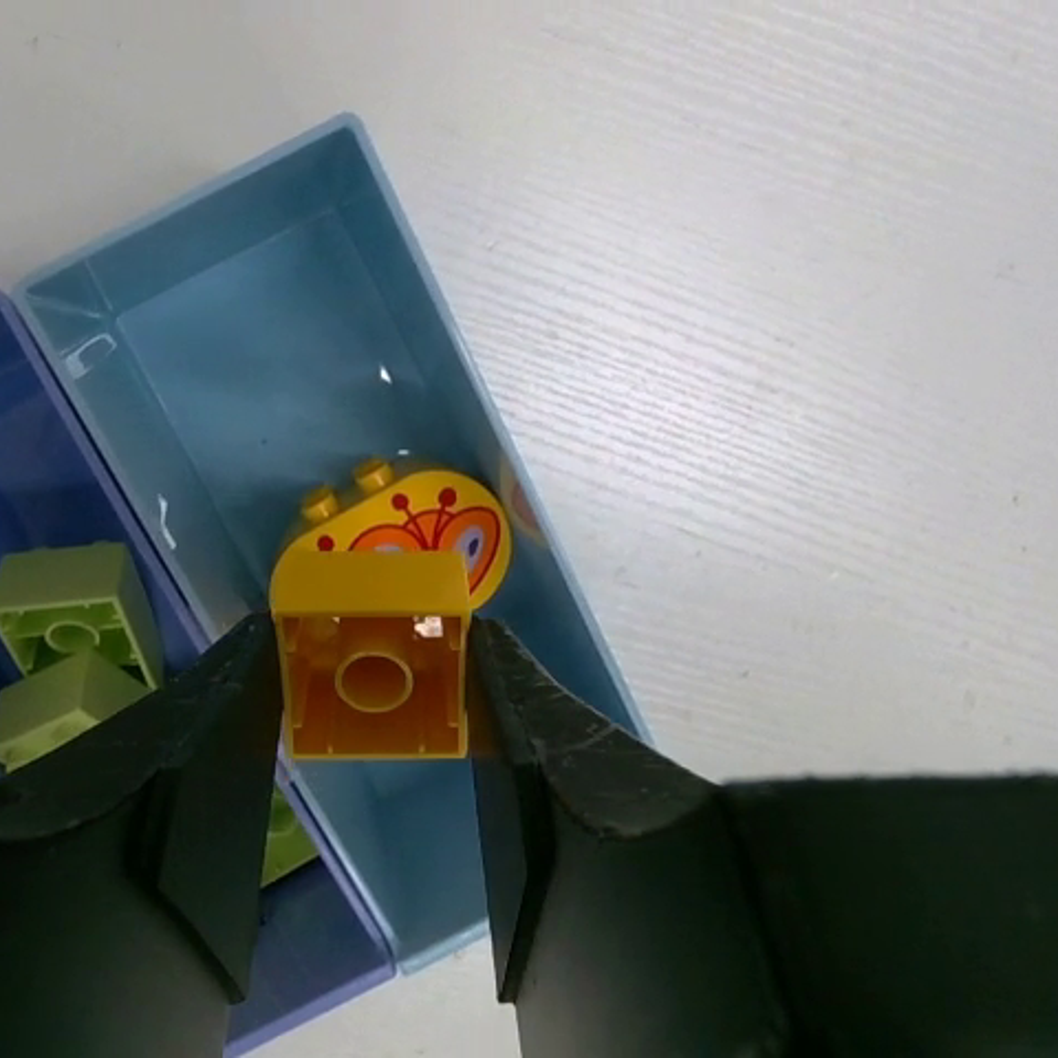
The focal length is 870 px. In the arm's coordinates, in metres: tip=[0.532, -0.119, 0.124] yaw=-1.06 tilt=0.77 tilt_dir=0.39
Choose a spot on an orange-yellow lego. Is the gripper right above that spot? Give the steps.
Orange-yellow lego: at (382, 583)
Where the gripper would land: (371, 635)
Offset right in the image: about 0.001 m
Offset up in the image: about 0.011 m
Image right, in the arm's axes = (cos(yaw), sin(yaw)) = (cos(-1.06), sin(-1.06)) = (0.489, -0.872)
Image up, in the arm's axes = (-sin(yaw), cos(yaw)) = (0.872, 0.489)
Move = offset right * image right + offset up * image up = 0.001 * (0.489, -0.872) + 0.011 * (0.872, 0.489) = (0.010, 0.005) m
Goal = tip + move = (0.532, -0.119) + (0.010, 0.005) = (0.542, -0.114) m
Length of the move = sqrt(0.010^2 + 0.005^2) = 0.011 m
Lined up (within 0.02 m)? 0.011 < 0.02, so yes
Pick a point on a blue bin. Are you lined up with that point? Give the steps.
Blue bin: at (254, 340)
Where the gripper would land: (371, 635)
Offset right in the image: about -0.024 m
Offset up in the image: about 0.060 m
Image right, in the arm's axes = (cos(yaw), sin(yaw)) = (cos(-1.06), sin(-1.06)) = (0.489, -0.872)
Image up, in the arm's axes = (-sin(yaw), cos(yaw)) = (0.872, 0.489)
Move = offset right * image right + offset up * image up = -0.024 * (0.489, -0.872) + 0.060 * (0.872, 0.489) = (0.041, 0.050) m
Goal = tip + move = (0.532, -0.119) + (0.041, 0.050) = (0.573, -0.069) m
Length of the move = sqrt(0.041^2 + 0.050^2) = 0.065 m
Lined up (within 0.02 m)? 0.065 >= 0.02, so no
